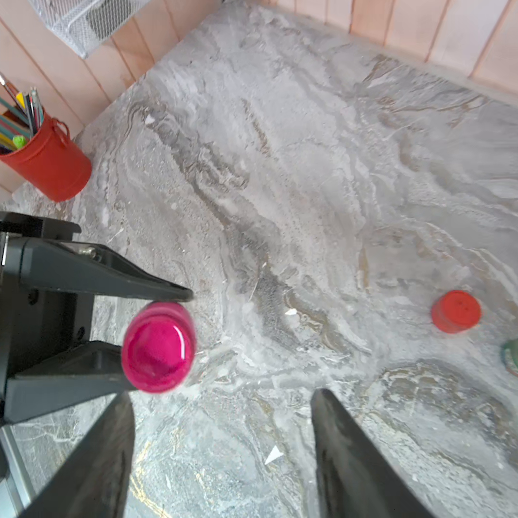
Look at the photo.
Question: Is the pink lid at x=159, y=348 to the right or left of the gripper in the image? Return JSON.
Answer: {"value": "left"}

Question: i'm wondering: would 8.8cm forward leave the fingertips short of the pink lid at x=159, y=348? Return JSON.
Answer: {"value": false}

